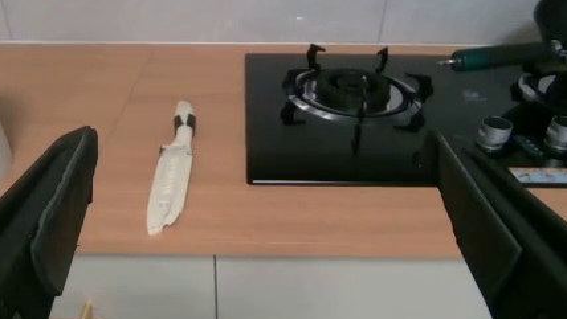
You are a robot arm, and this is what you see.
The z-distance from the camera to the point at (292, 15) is 0.94 meters.
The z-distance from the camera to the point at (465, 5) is 0.98 meters.
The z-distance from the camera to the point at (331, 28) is 0.97 meters.
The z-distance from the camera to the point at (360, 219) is 0.48 meters.
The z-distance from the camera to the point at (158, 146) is 0.55 meters.
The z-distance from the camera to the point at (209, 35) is 0.94 meters.
